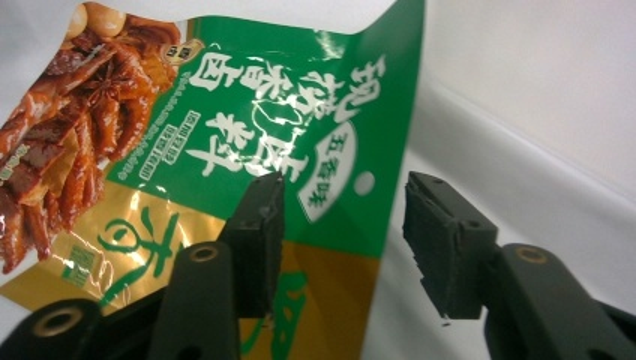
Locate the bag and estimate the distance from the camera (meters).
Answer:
(248,135), 0.140 meters

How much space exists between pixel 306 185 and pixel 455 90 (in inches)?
3.37

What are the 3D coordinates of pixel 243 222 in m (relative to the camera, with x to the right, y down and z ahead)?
(-0.017, 0.010, 0.074)

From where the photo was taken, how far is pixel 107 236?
13.4 cm

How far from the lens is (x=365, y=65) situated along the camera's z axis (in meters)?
0.136

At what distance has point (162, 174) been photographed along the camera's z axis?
13.7 cm

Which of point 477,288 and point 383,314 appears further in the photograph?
point 383,314

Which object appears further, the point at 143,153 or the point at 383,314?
the point at 143,153

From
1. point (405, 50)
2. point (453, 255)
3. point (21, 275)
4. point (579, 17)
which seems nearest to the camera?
point (453, 255)

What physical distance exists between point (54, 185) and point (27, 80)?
0.112 meters

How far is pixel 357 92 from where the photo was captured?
0.429 feet

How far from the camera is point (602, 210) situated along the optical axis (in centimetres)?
12.0

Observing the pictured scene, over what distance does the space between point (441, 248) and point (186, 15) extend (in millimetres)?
217

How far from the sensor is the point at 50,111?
170 mm

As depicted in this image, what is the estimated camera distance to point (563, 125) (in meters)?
0.137

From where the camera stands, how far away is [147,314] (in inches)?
2.54

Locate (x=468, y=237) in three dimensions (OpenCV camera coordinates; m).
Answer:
(0.033, 0.012, 0.069)

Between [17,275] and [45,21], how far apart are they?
0.640ft
